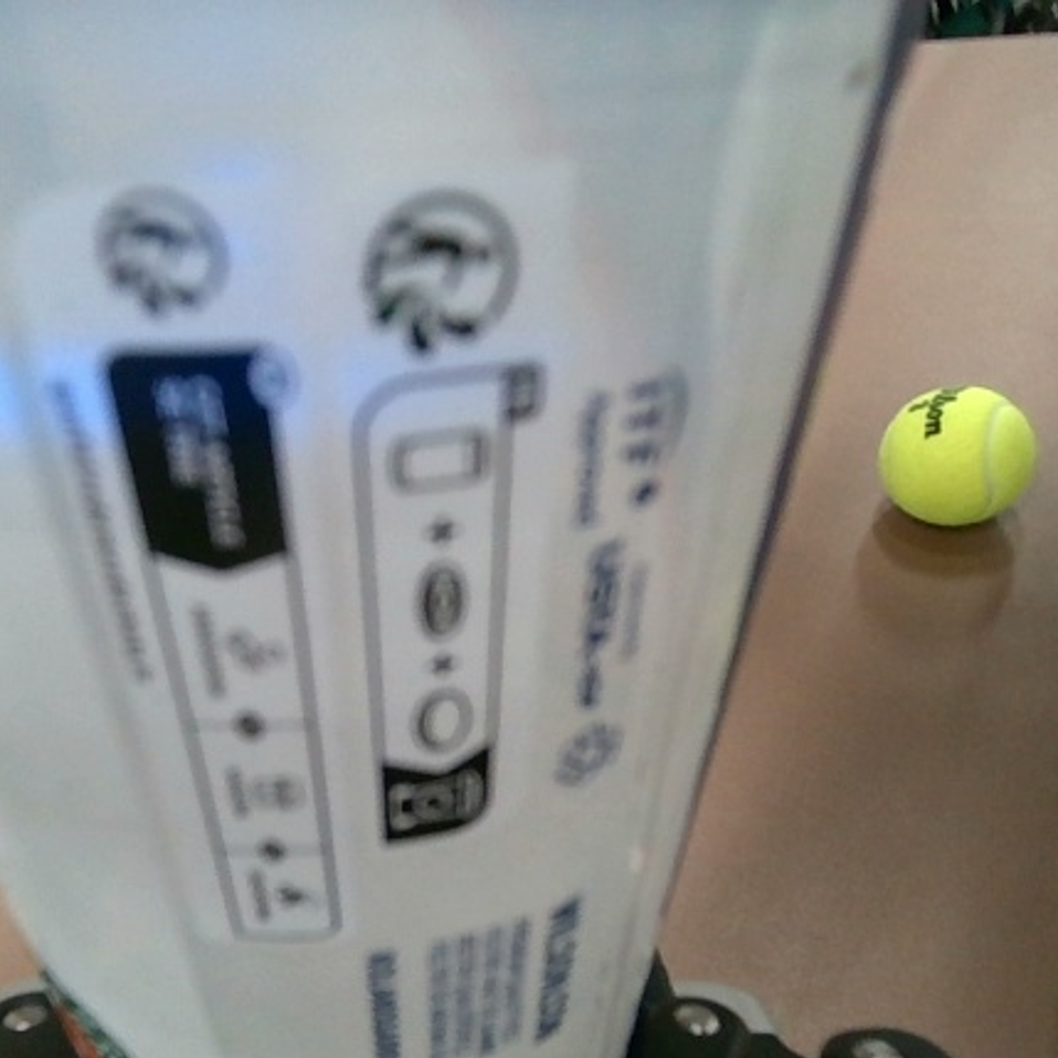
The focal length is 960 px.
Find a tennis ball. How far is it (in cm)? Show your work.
Pixel: (958, 450)
Endpoints: (956, 388), (956, 526)
Span in pixels = 526 - 388 = 138 px
Physical span: about 6.7 cm
Depth = focal length * physical span / span in pixels = 960 * 6.7 / 138 = 46.6 cm
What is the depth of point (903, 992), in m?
0.33
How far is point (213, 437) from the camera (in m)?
0.05
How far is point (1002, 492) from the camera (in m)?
0.46
